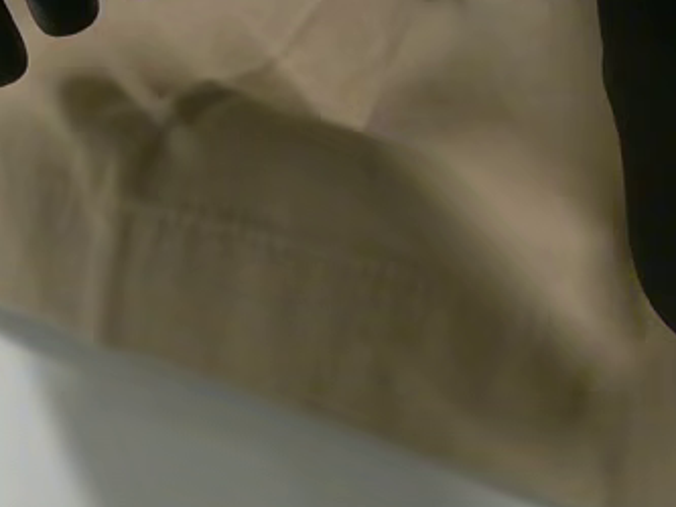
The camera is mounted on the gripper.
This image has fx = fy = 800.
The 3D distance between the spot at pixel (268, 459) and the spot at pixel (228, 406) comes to 0.7 in.
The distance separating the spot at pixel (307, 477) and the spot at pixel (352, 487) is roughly 0.4 in.
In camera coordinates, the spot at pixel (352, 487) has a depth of 6.1 in.
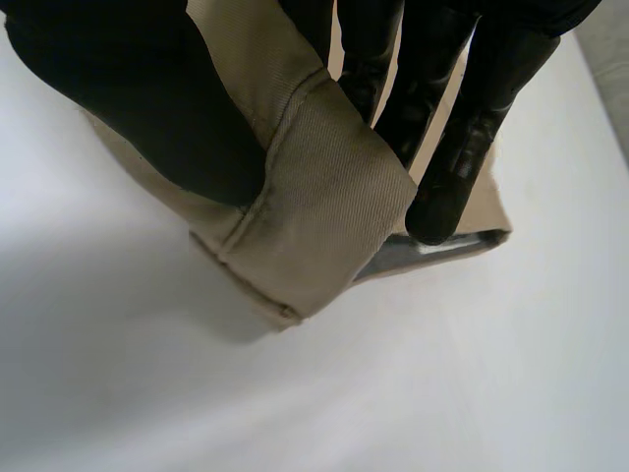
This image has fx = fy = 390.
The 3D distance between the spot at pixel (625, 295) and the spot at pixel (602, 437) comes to 8.0 in.
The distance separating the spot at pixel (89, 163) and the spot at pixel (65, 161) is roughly 0.4 in.
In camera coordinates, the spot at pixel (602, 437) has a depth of 14.9 in.
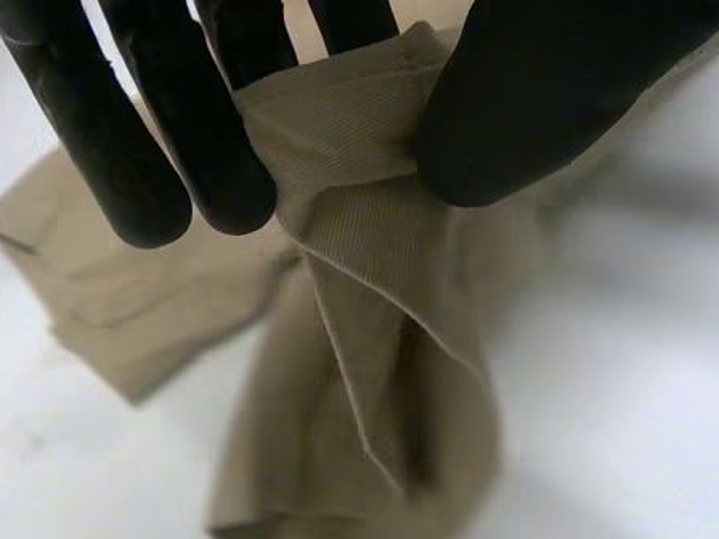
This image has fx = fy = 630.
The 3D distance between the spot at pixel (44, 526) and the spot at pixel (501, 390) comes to 8.5 in.
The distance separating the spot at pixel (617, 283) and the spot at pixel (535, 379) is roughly 2.1 in.
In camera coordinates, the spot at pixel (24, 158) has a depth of 19.9 in.
